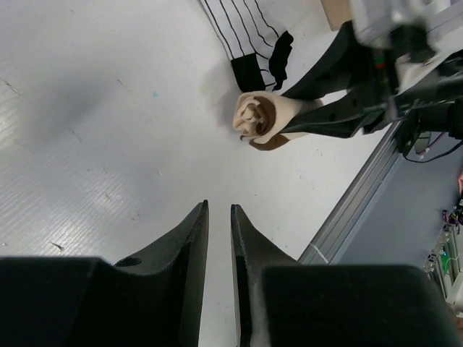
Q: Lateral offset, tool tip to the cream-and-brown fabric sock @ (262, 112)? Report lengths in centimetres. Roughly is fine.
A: right 3 centimeters
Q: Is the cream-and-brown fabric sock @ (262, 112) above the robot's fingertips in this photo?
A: yes
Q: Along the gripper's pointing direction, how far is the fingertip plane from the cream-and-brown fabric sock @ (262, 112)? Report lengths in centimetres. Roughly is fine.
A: 14 centimeters
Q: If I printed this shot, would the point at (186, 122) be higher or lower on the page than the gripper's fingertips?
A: higher
